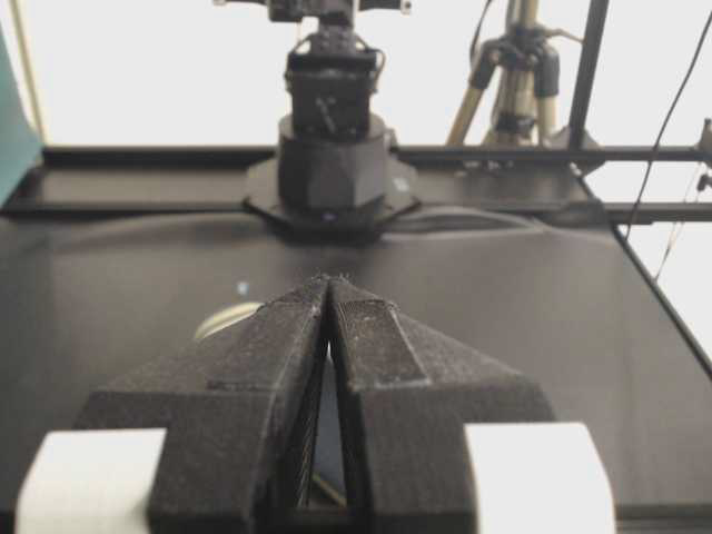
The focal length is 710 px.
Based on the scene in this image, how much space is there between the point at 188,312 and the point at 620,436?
0.34 metres

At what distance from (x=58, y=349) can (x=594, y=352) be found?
0.41 meters

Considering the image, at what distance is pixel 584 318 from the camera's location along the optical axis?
0.58 meters

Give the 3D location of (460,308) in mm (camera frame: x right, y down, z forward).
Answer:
(97, 38, 586)

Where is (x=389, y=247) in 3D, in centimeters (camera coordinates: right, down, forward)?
(4.5, -1.4, 67.7)

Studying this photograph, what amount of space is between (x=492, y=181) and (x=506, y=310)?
0.928ft

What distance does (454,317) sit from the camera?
1.889ft

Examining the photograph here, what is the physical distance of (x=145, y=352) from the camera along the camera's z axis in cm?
53.3

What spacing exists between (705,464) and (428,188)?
1.455ft

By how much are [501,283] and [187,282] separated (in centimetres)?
27.6

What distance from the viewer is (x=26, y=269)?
63.6 cm

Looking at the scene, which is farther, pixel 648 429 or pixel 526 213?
pixel 526 213

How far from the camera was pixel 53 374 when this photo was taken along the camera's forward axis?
510mm

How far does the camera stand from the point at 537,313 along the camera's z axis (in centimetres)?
58.3

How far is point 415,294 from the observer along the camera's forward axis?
0.60 m

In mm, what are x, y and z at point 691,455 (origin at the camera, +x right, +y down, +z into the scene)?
(220, 122, 445)

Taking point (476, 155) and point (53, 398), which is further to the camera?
point (476, 155)

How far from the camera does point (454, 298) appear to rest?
0.60 metres

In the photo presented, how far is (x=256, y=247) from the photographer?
0.68 m

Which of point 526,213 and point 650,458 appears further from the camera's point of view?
point 526,213

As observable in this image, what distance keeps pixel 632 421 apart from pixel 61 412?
383 millimetres
